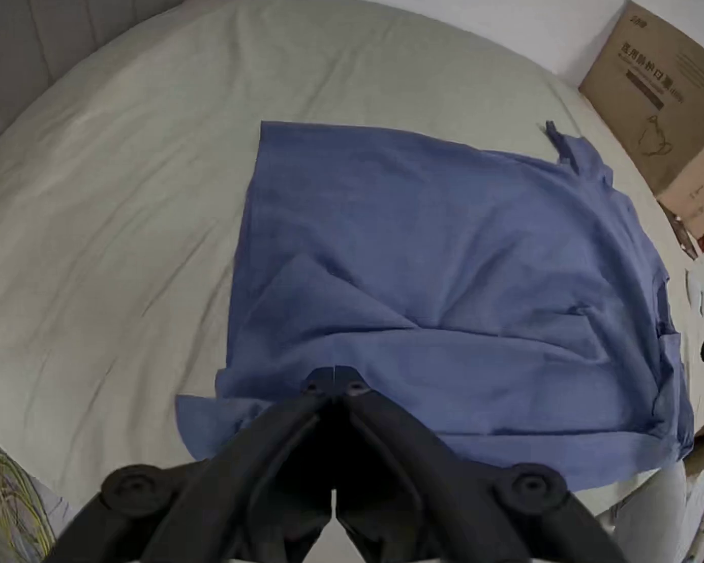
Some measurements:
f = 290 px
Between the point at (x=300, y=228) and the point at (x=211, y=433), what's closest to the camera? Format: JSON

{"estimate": "point at (x=211, y=433)"}

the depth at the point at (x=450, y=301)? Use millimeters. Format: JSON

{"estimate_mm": 218}

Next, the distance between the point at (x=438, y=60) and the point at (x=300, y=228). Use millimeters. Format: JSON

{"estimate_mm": 487}

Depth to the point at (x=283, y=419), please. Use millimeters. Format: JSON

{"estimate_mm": 76}

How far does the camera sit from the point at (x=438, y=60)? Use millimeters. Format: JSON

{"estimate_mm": 431}

